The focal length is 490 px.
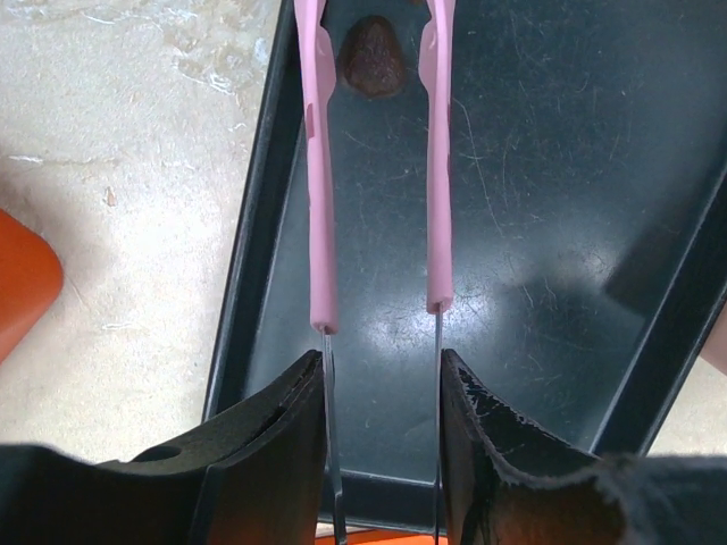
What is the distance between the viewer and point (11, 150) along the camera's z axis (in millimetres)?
224

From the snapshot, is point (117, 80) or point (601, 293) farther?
point (601, 293)

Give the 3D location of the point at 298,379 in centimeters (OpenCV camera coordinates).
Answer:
(-1.5, 2.5, 11.3)

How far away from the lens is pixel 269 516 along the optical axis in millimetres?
80

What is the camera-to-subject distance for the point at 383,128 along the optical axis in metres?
0.224

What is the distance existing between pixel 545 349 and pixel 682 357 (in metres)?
0.071

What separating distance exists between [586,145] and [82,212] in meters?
0.239

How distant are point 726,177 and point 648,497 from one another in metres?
0.272

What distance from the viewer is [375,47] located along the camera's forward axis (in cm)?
19.9

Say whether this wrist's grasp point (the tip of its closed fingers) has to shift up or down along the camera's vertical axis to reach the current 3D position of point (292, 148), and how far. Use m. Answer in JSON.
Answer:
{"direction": "up", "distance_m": 0.082}

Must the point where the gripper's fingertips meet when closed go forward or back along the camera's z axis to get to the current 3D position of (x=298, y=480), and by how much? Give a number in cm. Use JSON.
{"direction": "back", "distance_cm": 4.9}

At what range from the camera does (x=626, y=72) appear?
21.8 cm

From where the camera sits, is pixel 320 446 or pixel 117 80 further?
pixel 117 80

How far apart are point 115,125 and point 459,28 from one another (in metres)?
0.156

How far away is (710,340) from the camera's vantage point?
23.9 cm

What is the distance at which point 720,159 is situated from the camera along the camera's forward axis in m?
0.232

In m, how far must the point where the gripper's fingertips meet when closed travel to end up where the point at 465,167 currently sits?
0.121

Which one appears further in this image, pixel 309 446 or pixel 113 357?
pixel 113 357

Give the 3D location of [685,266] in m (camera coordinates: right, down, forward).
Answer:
(0.175, -0.003, 0.248)

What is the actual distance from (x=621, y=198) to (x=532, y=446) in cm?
20.5

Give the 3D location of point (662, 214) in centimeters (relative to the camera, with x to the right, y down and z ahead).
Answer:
(15.6, -3.1, 24.0)

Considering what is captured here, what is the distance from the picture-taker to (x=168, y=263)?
0.243 meters

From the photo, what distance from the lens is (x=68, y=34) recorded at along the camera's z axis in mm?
210

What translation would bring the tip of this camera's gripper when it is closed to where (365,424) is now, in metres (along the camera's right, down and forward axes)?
(-0.005, 0.059, 0.127)

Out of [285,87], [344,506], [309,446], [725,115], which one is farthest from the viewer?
[344,506]

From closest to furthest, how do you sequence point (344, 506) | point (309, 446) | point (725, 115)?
1. point (309, 446)
2. point (725, 115)
3. point (344, 506)

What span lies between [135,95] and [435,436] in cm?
22.9
